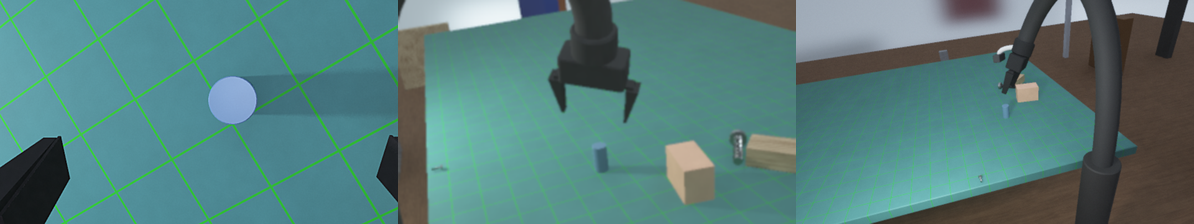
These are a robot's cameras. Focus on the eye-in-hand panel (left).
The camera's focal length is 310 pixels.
Q: How far off are the gripper fingertips from the cylinder?
A: 64 millimeters, roughly.
